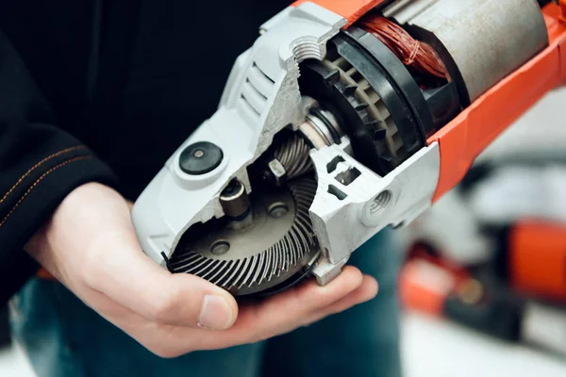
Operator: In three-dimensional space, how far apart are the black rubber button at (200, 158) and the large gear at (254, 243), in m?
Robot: Roughly 0.045 metres.
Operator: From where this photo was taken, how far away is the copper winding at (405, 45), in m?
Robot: 0.428 metres.
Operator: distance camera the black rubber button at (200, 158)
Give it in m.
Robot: The depth is 0.421 metres.
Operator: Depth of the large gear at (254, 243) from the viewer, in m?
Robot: It's roughly 0.426 metres from the lens.
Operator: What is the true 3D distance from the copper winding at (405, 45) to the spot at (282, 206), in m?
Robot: Looks like 0.092 metres.
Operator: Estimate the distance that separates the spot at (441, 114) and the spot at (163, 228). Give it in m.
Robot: Best guess: 0.134 metres.
